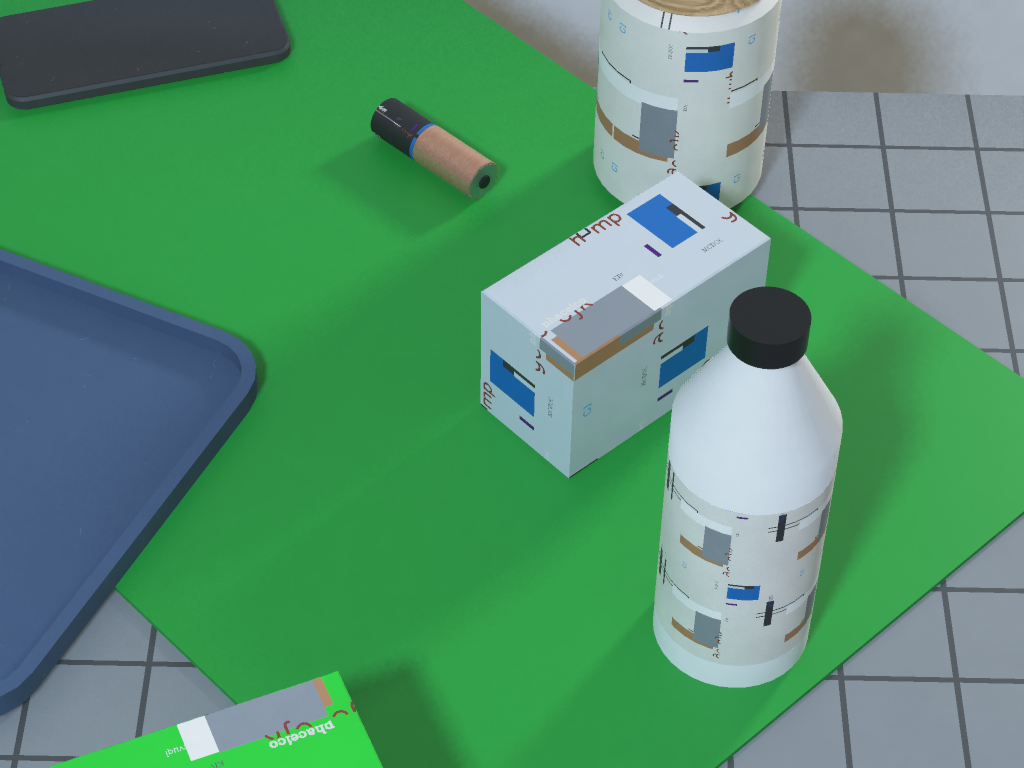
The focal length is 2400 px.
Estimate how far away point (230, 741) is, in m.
0.873
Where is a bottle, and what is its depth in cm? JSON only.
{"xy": [747, 499], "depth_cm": 90.2}
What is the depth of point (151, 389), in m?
1.095
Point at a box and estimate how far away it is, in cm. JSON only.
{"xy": [615, 321], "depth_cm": 102.9}
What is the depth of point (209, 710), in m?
0.980
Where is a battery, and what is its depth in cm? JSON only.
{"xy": [434, 148], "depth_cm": 118.8}
